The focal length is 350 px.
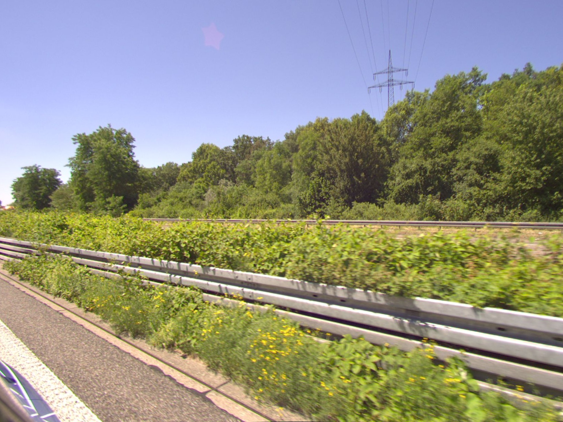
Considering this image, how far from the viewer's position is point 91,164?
70427 mm

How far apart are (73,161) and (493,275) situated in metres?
82.4

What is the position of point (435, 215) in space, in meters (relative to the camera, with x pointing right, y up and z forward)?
(10.56, -0.31, 23.54)

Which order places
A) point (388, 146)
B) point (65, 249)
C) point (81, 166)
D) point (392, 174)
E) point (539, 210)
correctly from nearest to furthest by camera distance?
point (65, 249)
point (539, 210)
point (392, 174)
point (388, 146)
point (81, 166)

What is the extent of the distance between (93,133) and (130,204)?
1999cm

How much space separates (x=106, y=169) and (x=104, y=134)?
495 inches

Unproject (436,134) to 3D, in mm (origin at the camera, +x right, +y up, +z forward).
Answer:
(12841, 6136, 28447)

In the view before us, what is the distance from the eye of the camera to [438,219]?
23.6 metres

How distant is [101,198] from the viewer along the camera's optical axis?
65.7m

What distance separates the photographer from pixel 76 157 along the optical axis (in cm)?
7216

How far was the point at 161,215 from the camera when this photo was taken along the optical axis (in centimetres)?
4991

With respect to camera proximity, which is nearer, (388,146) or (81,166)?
(388,146)

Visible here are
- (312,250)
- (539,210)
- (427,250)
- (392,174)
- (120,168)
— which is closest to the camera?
(427,250)

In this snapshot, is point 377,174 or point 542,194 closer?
point 542,194

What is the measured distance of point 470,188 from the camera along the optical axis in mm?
23263

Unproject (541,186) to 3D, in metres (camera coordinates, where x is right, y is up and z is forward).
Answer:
(14.54, 1.33, 18.98)

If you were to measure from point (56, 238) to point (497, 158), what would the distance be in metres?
25.1

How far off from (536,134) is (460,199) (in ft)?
19.5

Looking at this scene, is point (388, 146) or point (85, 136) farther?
point (85, 136)

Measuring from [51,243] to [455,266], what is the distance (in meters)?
9.63

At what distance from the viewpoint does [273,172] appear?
4522cm

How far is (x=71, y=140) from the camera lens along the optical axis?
71491 millimetres

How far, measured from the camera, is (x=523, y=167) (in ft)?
65.3
